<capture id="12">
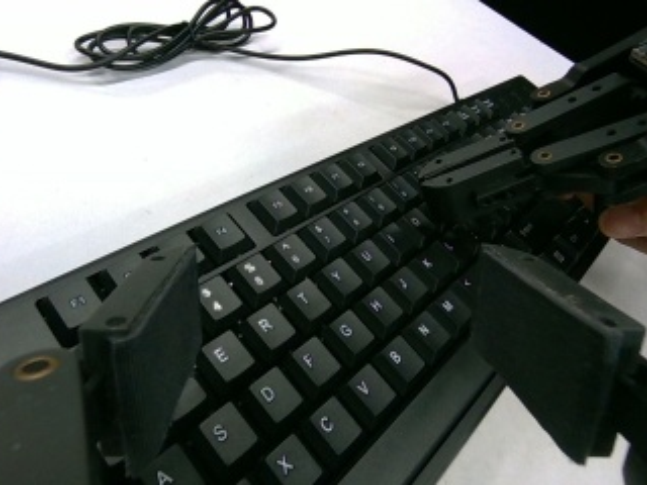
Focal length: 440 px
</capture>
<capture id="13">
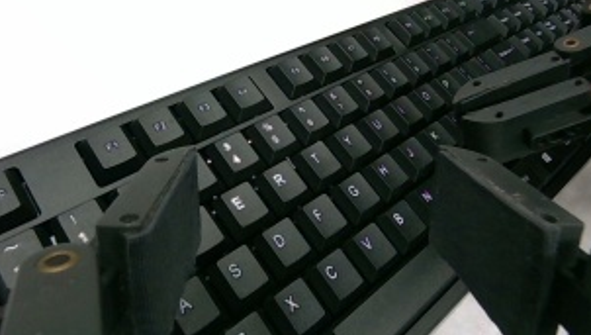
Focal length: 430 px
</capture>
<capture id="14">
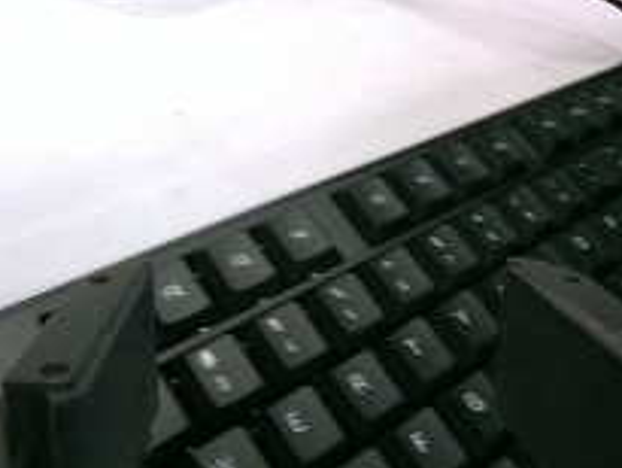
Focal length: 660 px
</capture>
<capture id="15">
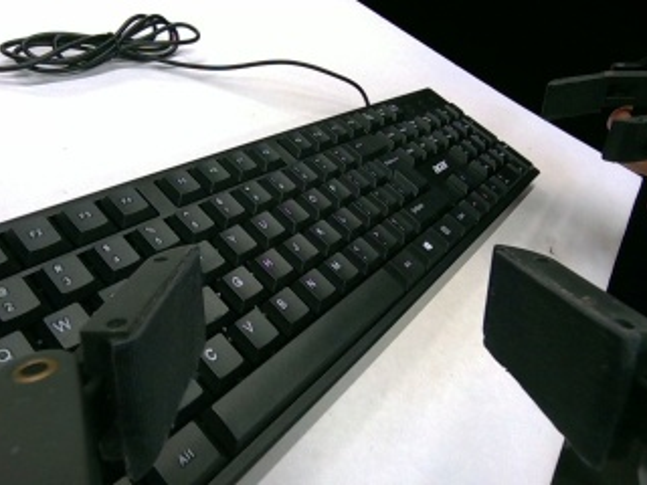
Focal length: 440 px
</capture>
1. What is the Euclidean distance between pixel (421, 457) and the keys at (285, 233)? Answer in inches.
4.5
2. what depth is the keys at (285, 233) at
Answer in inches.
8.3
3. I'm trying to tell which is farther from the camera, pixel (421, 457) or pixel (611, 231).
pixel (611, 231)
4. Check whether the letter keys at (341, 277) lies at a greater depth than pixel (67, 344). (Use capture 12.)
Yes
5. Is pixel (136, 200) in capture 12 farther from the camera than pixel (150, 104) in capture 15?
No
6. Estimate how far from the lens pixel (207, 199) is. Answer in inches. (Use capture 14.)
7.8
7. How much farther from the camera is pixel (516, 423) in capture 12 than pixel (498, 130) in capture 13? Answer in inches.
1.4
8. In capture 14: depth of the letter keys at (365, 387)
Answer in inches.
6.0
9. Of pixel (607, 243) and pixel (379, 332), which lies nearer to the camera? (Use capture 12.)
pixel (379, 332)
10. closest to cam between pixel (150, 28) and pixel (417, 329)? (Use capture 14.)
pixel (417, 329)
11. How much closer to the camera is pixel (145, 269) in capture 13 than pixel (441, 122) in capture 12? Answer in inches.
8.2
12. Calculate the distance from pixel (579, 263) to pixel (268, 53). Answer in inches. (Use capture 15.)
12.0
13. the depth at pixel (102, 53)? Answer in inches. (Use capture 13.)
7.5
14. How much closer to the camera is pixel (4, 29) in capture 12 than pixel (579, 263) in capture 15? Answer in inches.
3.9
